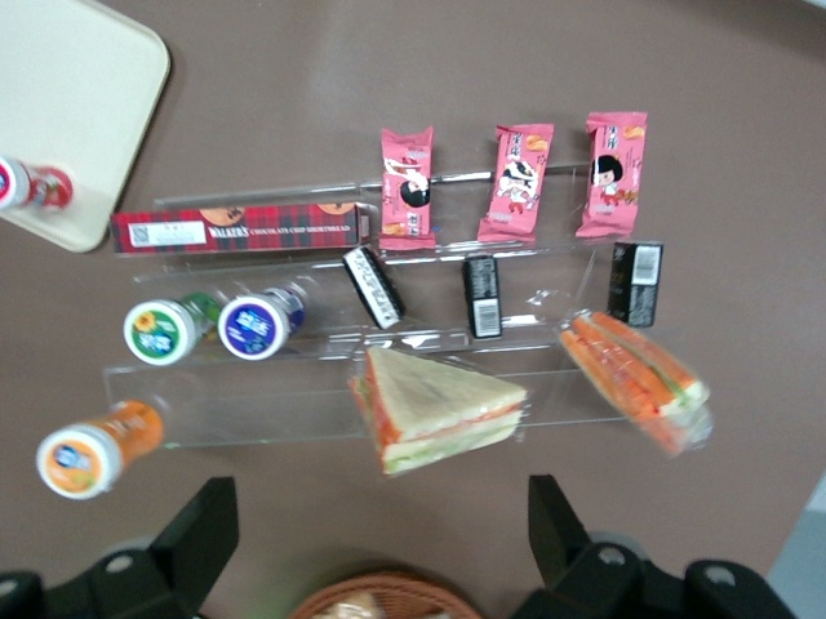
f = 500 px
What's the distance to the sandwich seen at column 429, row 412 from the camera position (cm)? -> 36 centimetres
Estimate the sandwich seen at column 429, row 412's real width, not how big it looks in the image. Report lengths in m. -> 0.13 metres
